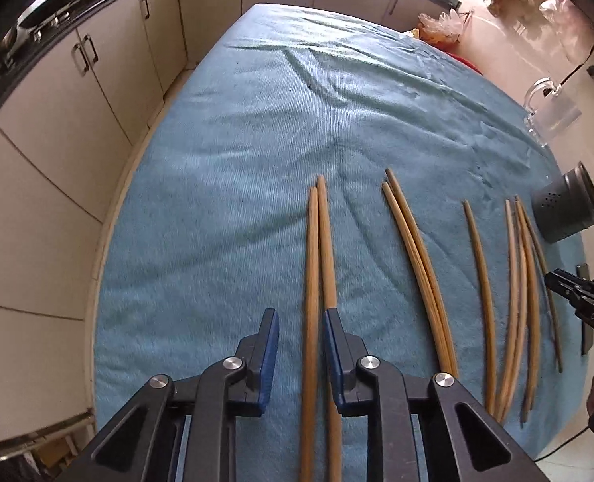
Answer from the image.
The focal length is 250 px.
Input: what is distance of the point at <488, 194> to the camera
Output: ~19.0 centimeters
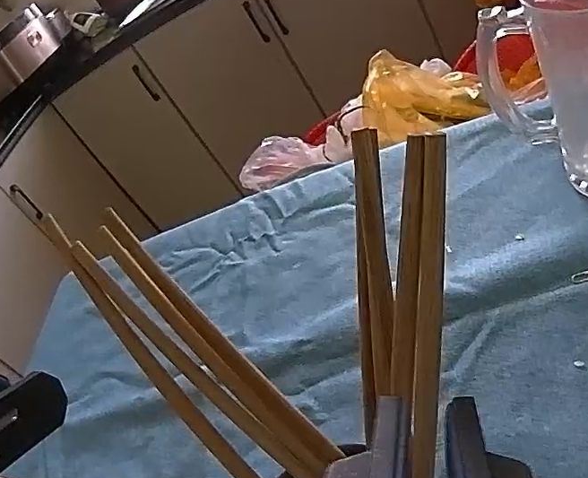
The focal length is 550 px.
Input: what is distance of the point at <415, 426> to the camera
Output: ~15.0 centimeters
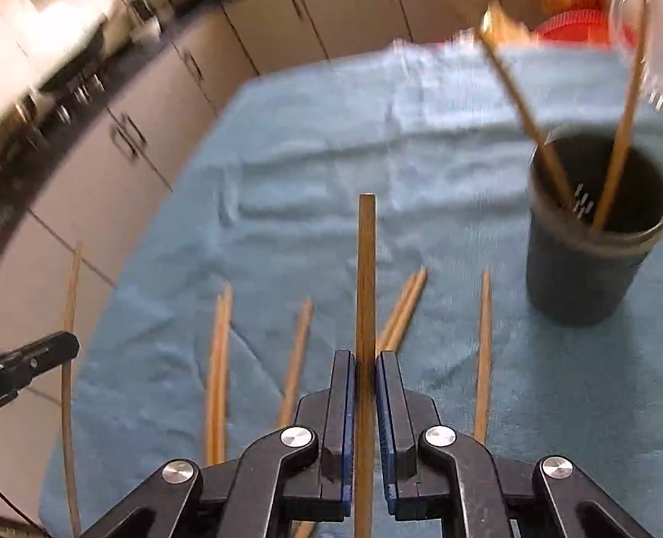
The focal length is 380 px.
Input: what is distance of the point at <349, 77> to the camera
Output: ~48.0 centimeters
